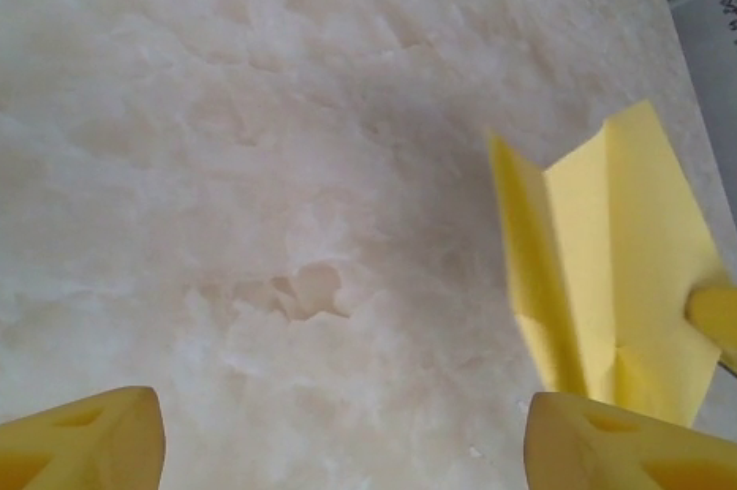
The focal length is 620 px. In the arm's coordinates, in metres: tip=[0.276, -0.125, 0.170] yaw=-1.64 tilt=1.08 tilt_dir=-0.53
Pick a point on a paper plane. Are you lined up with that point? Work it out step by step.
Paper plane: pixel (603, 255)
Where the gripper would land if lowered straight down: (38, 459)
Gap right in the image ≈ 0.186 m
Gap up in the image ≈ 0.086 m
Image right, in the arm's axes = (cos(yaw), sin(yaw)) = (cos(-1.64), sin(-1.64)) = (-0.069, -0.998)
Image up, in the arm's axes = (-sin(yaw), cos(yaw)) = (0.998, -0.069)
Move = gap right · image right + gap up · image up = 0.186 · (-0.069, -0.998) + 0.086 · (0.998, -0.069) = (0.073, -0.192) m
New position = tip + move = (0.276, -0.125) + (0.073, -0.192) = (0.349, -0.317) m
Length of the move = √(0.073² + (-0.192)²) = 0.205 m
Lined up (within 0.02 m)? 0.205 ≥ 0.02, so no
